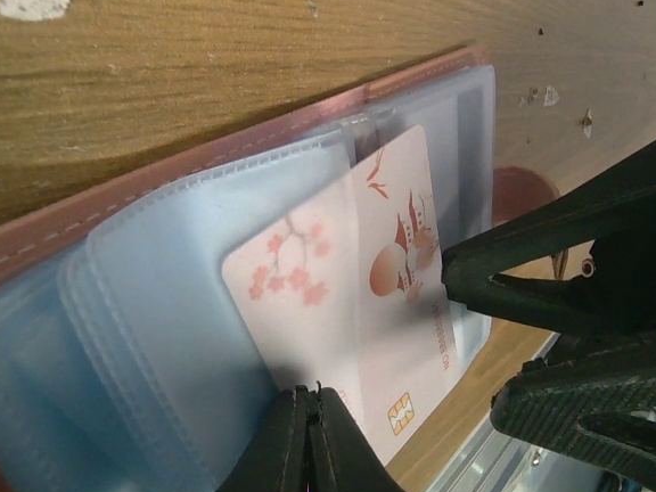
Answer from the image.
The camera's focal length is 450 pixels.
Operator: Robot, how far are your fingertips from the card seen at (337,290)?
Robot: The card seen at (337,290) lies roughly 2.8 centimeters from the fingertips.
